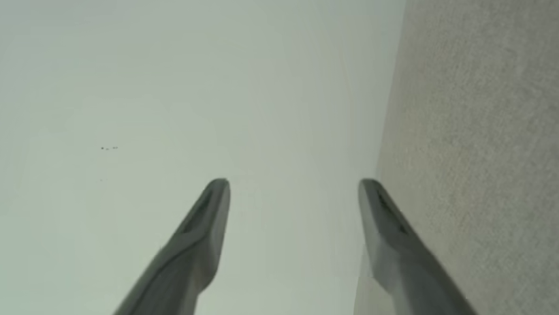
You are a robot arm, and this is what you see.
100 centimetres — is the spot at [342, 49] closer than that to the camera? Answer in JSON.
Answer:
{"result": true}
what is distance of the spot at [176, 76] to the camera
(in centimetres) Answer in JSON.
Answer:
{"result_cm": 61.8}
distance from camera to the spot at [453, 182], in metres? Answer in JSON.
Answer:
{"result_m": 0.240}
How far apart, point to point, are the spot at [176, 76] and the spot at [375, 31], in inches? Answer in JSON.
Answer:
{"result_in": 14.3}
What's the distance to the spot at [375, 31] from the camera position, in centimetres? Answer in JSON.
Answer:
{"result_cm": 57.1}
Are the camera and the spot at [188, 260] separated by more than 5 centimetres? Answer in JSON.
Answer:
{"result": true}
